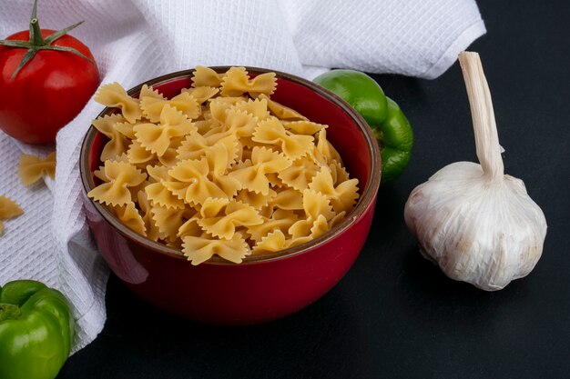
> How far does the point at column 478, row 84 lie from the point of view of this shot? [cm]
65.6 cm
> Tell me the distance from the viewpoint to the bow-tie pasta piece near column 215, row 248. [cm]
56.0 cm
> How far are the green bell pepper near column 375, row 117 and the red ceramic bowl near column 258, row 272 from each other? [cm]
15.7 cm
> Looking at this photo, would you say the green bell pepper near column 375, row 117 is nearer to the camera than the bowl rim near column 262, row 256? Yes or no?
No
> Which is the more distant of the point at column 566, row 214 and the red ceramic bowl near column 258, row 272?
The point at column 566, row 214
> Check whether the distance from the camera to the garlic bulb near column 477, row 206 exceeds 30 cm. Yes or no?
Yes
